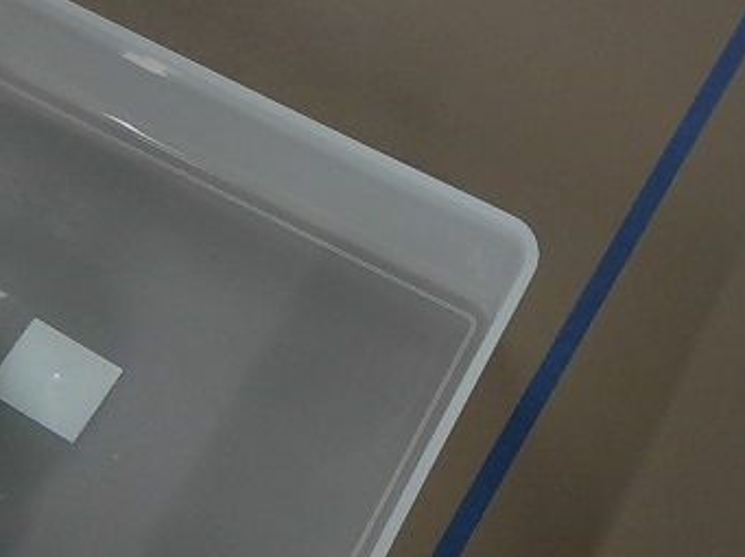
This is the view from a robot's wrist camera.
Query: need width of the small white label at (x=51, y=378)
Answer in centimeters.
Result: Approximately 4.4 cm.
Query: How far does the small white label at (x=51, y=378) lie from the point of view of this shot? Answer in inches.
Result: Maybe 16.5 in.
